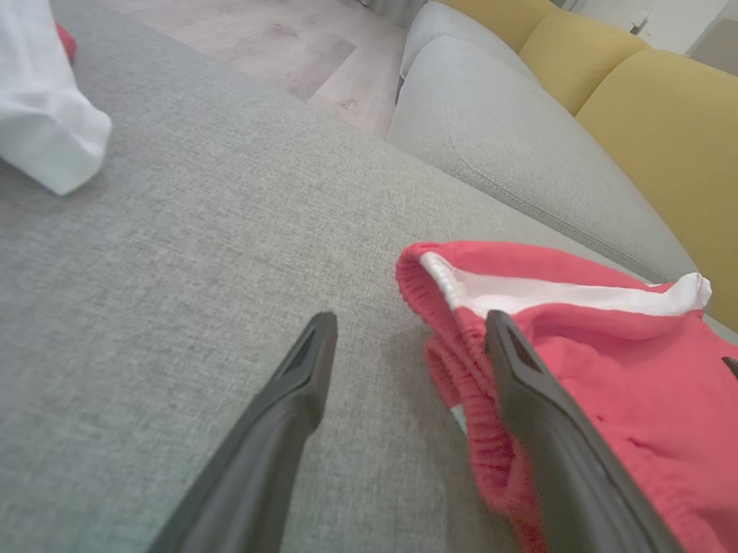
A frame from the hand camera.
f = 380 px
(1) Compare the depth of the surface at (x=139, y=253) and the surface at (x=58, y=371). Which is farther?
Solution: the surface at (x=139, y=253)
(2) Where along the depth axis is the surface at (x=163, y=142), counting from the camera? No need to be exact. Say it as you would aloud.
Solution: seventeen centimetres
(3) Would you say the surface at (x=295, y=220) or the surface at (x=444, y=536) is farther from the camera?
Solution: the surface at (x=295, y=220)
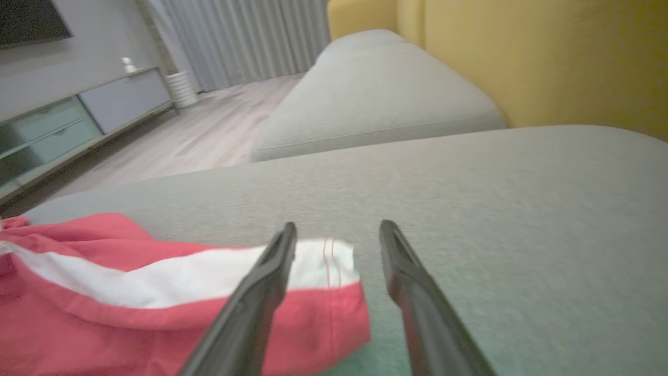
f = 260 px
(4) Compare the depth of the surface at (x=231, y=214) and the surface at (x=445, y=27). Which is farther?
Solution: the surface at (x=445, y=27)
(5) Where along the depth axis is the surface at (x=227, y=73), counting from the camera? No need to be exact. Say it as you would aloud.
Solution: three hundred forty-six centimetres
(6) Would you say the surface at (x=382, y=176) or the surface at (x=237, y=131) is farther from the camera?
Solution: the surface at (x=237, y=131)
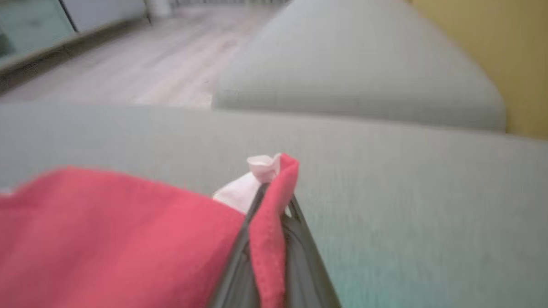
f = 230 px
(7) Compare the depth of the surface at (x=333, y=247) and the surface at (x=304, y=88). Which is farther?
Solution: the surface at (x=304, y=88)
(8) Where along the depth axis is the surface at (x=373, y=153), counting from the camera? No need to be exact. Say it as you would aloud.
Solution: twenty centimetres
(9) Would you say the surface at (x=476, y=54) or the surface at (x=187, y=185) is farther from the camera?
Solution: the surface at (x=476, y=54)
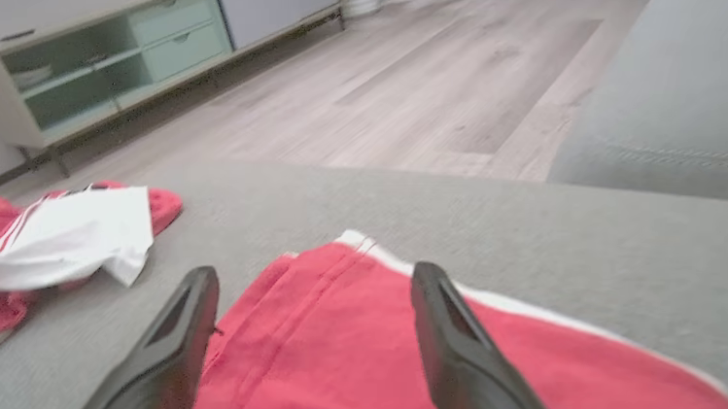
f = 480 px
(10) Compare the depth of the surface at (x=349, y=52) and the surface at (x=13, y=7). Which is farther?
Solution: the surface at (x=349, y=52)
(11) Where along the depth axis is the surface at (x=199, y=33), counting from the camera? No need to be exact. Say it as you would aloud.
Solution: two hundred fifteen centimetres
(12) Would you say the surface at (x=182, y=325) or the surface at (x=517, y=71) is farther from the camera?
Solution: the surface at (x=517, y=71)
